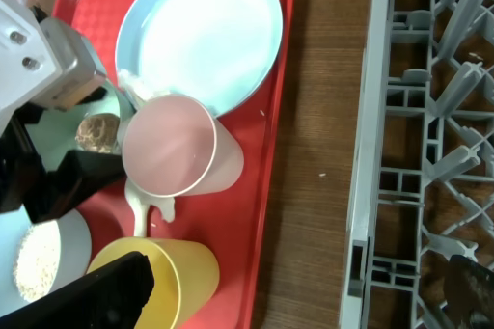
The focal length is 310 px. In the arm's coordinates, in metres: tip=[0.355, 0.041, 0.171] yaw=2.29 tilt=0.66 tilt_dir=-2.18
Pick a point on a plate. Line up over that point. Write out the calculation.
Plate: pixel (200, 34)
Going straight down, the gripper lands at: (334, 238)
Offset right in the image ≈ -0.141 m
Offset up in the image ≈ 0.210 m
Image right, in the arm's axes = (cos(yaw), sin(yaw)) = (cos(2.29), sin(2.29)) = (-0.659, 0.752)
Image up, in the arm's axes = (-sin(yaw), cos(yaw)) = (-0.752, -0.659)
Move = offset right × image right + offset up × image up = -0.141 × (-0.659, 0.752) + 0.210 × (-0.752, -0.659) = (-0.065, -0.244) m
New position = tip + move = (0.355, 0.041) + (-0.065, -0.244) = (0.290, -0.203) m
Length of the move = √((-0.065)² + (-0.244)²) = 0.253 m
Lined up before moving (within 0.02 m)? 0.253 ≥ 0.02, so no
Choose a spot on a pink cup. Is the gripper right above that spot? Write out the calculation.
Pink cup: pixel (183, 158)
Going straight down, the gripper lands at: (334, 238)
Offset right in the image ≈ -0.138 m
Offset up in the image ≈ 0.070 m
Image right, in the arm's axes = (cos(yaw), sin(yaw)) = (cos(2.29), sin(2.29)) = (-0.659, 0.752)
Image up, in the arm's axes = (-sin(yaw), cos(yaw)) = (-0.752, -0.659)
Move = offset right × image right + offset up × image up = -0.138 × (-0.659, 0.752) + 0.070 × (-0.752, -0.659) = (0.038, -0.150) m
New position = tip + move = (0.355, 0.041) + (0.038, -0.150) = (0.393, -0.109) m
Length of the move = √(0.038² + (-0.150)²) = 0.155 m
Lined up (within 0.02 m)? 0.155 ≥ 0.02, so no
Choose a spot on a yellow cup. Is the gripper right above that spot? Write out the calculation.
Yellow cup: pixel (183, 261)
Going straight down, the gripper lands at: (334, 238)
Offset right in the image ≈ -0.105 m
Offset up in the image ≈ -0.016 m
Image right, in the arm's axes = (cos(yaw), sin(yaw)) = (cos(2.29), sin(2.29)) = (-0.659, 0.752)
Image up, in the arm's axes = (-sin(yaw), cos(yaw)) = (-0.752, -0.659)
Move = offset right × image right + offset up × image up = -0.105 × (-0.659, 0.752) + (-0.016) × (-0.752, -0.659) = (0.081, -0.068) m
New position = tip + move = (0.355, 0.041) + (0.081, -0.068) = (0.436, -0.027) m
Length of the move = √(0.081² + (-0.068)²) = 0.106 m
Lined up (within 0.02 m)? 0.106 ≥ 0.02, so no
